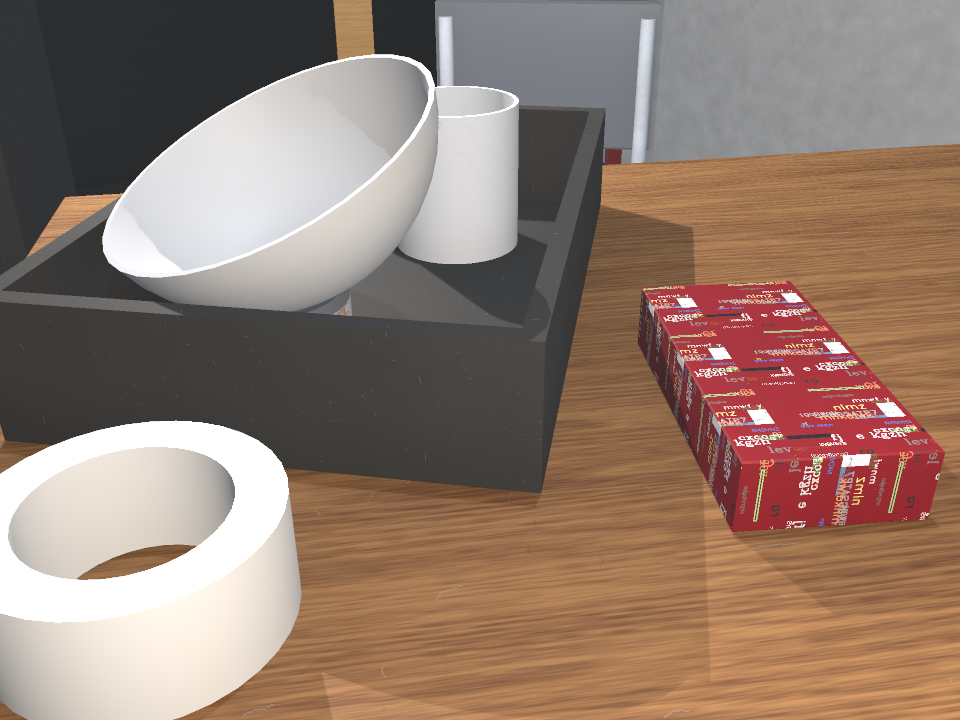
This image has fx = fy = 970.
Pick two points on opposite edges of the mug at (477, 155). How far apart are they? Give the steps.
Physical size: about 12.6 cm
Opposite edges: (453, 263), (493, 89)
Size in pixels = sqrt((493 - 453)^2 + (263 - 89)^2) = 179 px
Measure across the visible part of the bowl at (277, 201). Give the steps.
Physical size: about 15.8 cm
Opposite edges: (129, 276), (437, 122)
Size in pixels = sqrt((437 - 129)^2 + (276 - 122)^2) = 344 px
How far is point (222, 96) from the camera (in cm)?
371.4
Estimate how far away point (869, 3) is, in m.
2.706
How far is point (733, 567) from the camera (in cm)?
38.2
